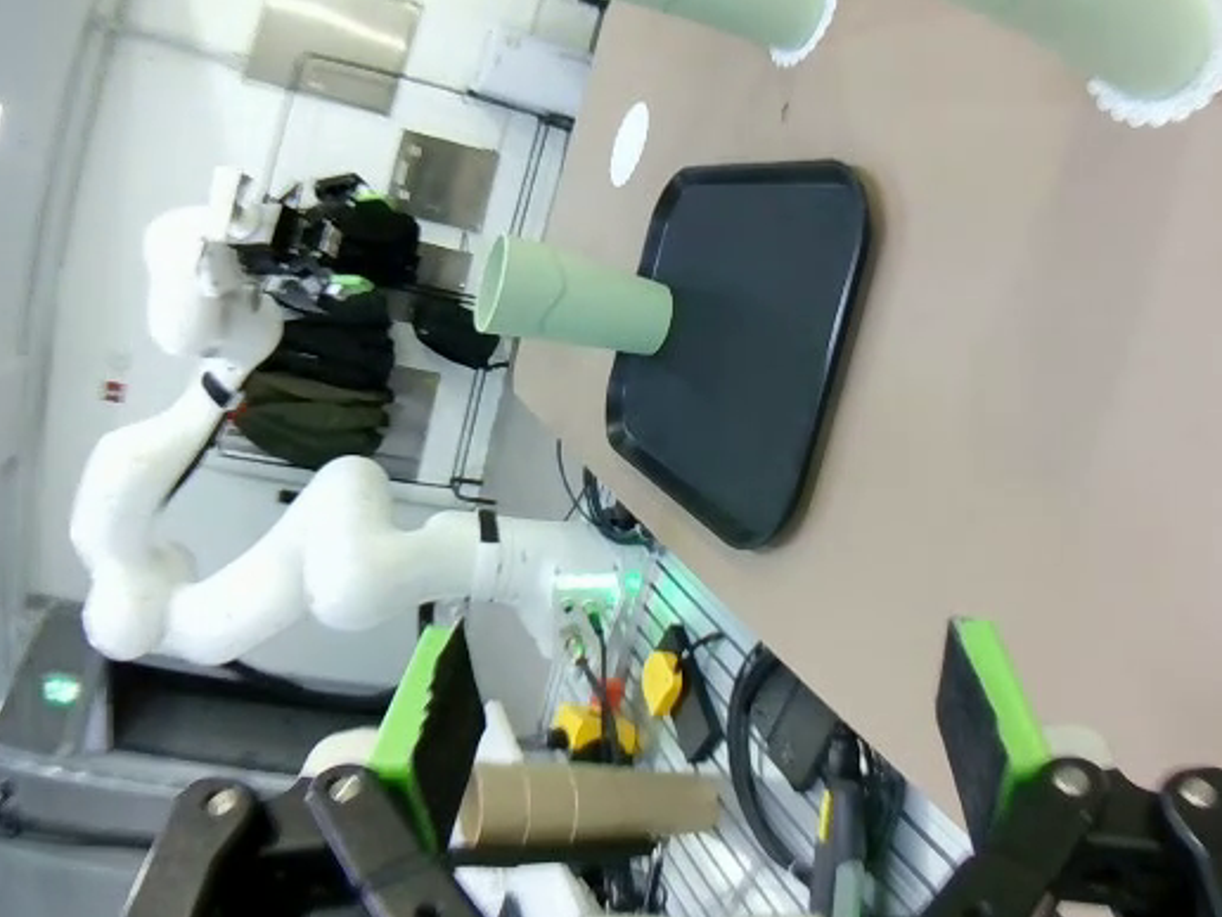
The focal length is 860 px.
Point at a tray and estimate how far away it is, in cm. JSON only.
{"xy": [759, 249], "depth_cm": 63.0}
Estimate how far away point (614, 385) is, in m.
0.816
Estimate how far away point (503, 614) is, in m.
3.954
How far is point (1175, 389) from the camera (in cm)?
31.1
